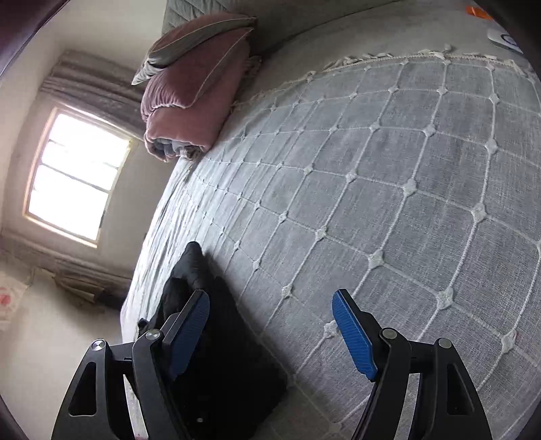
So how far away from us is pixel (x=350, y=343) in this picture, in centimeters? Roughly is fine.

About 8 centimeters

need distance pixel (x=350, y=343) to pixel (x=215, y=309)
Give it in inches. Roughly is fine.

About 8 inches

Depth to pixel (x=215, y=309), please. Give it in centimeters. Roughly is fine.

About 26 centimeters

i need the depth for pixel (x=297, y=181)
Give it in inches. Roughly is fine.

About 11 inches

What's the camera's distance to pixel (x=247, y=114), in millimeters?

About 500 millimeters

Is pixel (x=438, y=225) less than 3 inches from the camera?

No

